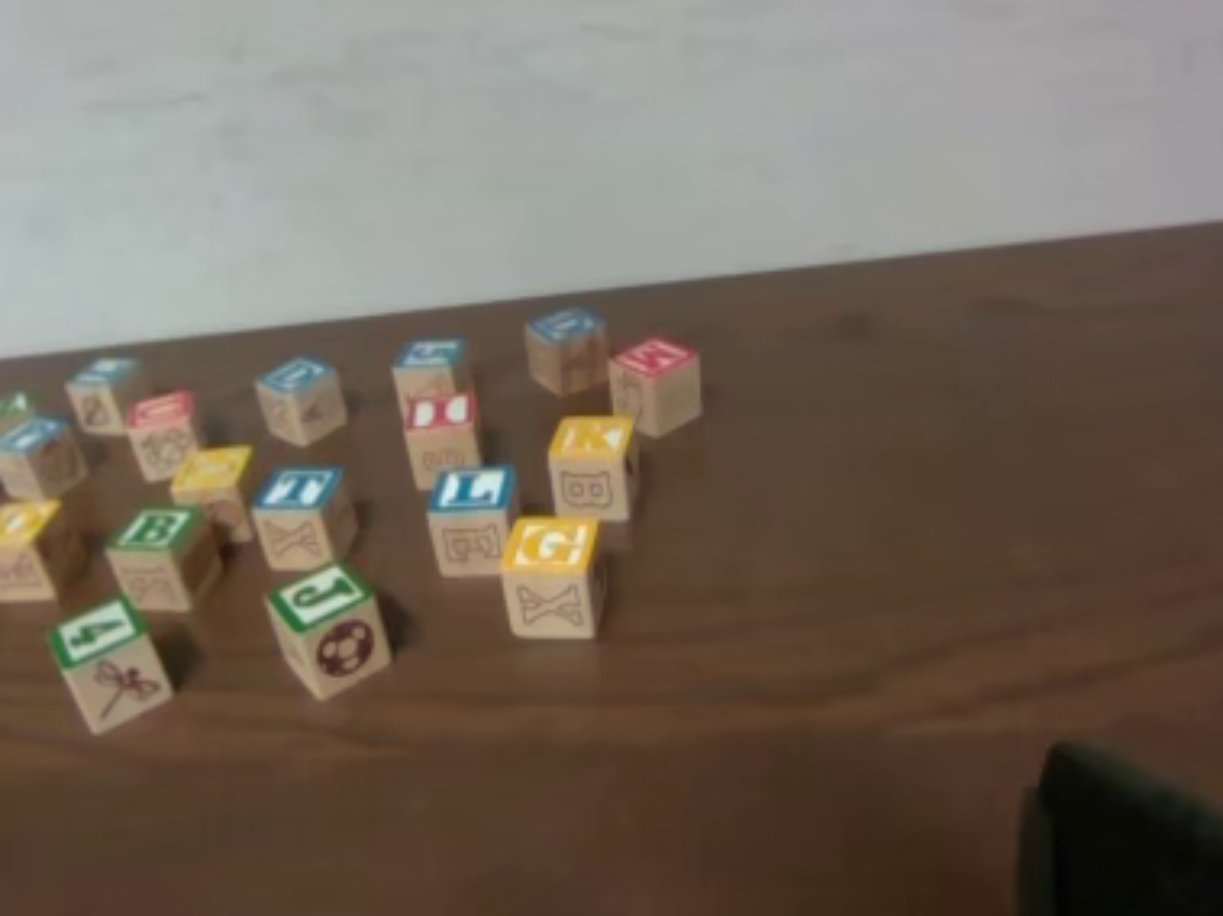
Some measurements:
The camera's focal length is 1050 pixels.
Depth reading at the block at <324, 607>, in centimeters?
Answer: 34.7
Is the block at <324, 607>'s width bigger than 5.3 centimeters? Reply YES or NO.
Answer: NO.
